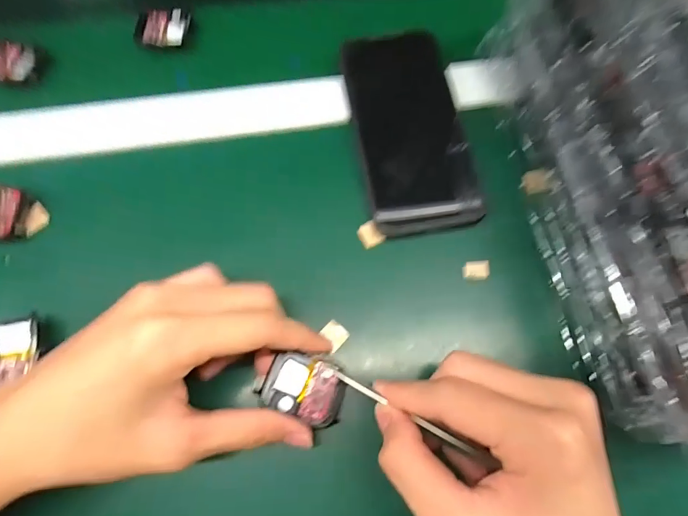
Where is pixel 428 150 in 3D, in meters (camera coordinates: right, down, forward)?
(0.062, -0.078, 0.273)

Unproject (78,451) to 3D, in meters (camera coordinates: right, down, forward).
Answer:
(-0.111, 0.081, 0.171)

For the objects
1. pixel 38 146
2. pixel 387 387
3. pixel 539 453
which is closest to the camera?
pixel 539 453

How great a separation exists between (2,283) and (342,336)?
21.7 centimetres

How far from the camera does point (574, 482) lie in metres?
0.140

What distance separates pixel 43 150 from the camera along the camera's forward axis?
0.299 metres

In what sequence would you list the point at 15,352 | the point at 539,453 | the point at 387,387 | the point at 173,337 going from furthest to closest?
1. the point at 15,352
2. the point at 387,387
3. the point at 173,337
4. the point at 539,453

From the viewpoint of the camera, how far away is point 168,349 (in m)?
0.167

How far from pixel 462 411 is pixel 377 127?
0.642 ft

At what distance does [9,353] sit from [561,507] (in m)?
0.294

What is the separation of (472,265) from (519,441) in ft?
0.405

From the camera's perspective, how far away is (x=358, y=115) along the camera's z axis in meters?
0.274

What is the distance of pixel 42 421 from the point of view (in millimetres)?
173

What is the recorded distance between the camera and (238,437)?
0.194 metres

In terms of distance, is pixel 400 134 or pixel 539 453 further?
pixel 400 134

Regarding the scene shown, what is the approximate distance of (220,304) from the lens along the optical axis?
0.188m

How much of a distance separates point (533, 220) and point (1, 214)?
34.7 cm

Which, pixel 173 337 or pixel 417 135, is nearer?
pixel 173 337

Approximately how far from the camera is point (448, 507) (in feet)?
0.513

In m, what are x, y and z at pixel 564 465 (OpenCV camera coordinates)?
(0.083, 0.077, 0.138)

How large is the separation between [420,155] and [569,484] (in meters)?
0.208

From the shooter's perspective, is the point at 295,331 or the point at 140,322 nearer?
the point at 140,322

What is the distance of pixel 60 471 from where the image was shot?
0.565 feet
